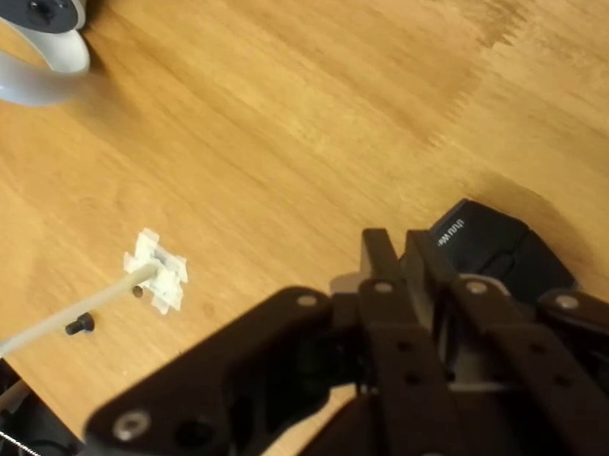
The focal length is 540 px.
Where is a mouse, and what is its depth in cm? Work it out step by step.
Pixel: (490, 245)
Edges: (437, 221), (576, 287)
Apparent span = √((576 - 437)² + (287 - 221)²) = 154 px
Physical span ≈ 6.0 cm
Depth = focal length × physical span / apparent span = 540 × 6.0 / 154 = 21.0 cm
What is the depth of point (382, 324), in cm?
10.7
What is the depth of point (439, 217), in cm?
24.1
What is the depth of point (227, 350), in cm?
10.3
